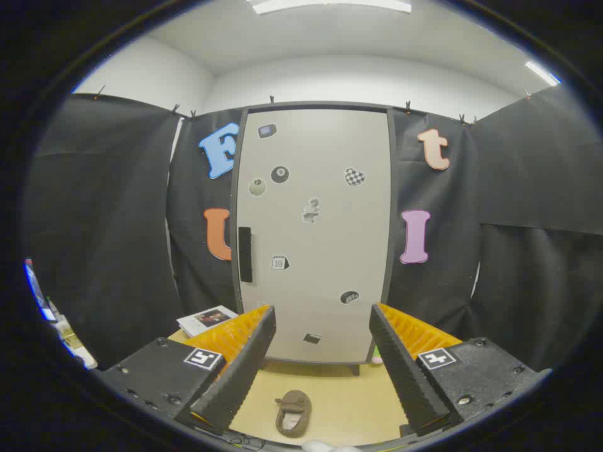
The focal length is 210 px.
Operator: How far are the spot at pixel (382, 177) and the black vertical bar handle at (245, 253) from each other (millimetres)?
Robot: ~372 millimeters
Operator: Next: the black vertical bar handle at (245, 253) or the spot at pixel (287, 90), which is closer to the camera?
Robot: The black vertical bar handle at (245, 253)
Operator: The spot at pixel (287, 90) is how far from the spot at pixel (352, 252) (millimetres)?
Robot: ~1302 millimeters
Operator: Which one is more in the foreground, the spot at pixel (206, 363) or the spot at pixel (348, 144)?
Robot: The spot at pixel (206, 363)
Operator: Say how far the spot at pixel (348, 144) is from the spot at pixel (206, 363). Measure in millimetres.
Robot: ~486 millimeters
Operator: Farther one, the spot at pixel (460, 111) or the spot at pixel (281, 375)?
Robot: The spot at pixel (460, 111)
